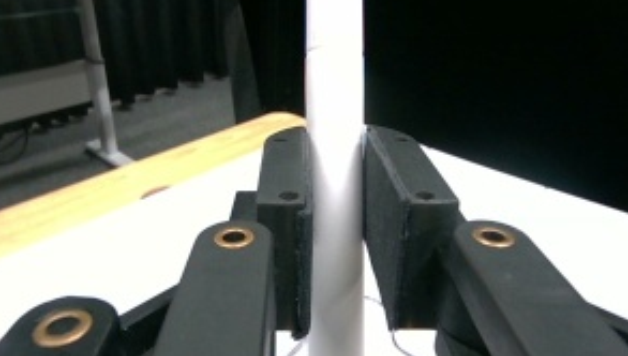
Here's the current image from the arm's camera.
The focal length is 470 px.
**Figure out whether the spot at pixel (x=91, y=206) or the slim white marker @ (x=335, y=211) is nearer the camera.
[a] the spot at pixel (x=91, y=206)
[b] the slim white marker @ (x=335, y=211)**
b

**How distant is the spot at pixel (x=331, y=106) from the slim white marker @ (x=335, y=211)?
[a] 2.1 cm
[b] 4.0 cm**
a

**From this vantage point, how far off is the spot at pixel (x=324, y=260)?
[a] 9.0 cm
[b] 25.1 cm
[c] 5.4 cm
[d] 15.1 cm**
a

**In this photo, does the spot at pixel (x=331, y=106) lie less than 7 cm from the point the shot was taken from?
[a] No
[b] Yes**
a

**How far back from the lens is the spot at pixel (x=146, y=191)?
[a] 43.8 cm
[b] 88.1 cm**
a

**Given the spot at pixel (x=539, y=166) and the spot at pixel (x=337, y=185), return the one closer to the camera.
[a] the spot at pixel (x=337, y=185)
[b] the spot at pixel (x=539, y=166)**
a

**How far is the spot at pixel (x=337, y=95) from where the picture was taken?
[a] 18.8 cm
[b] 9.3 cm**
b

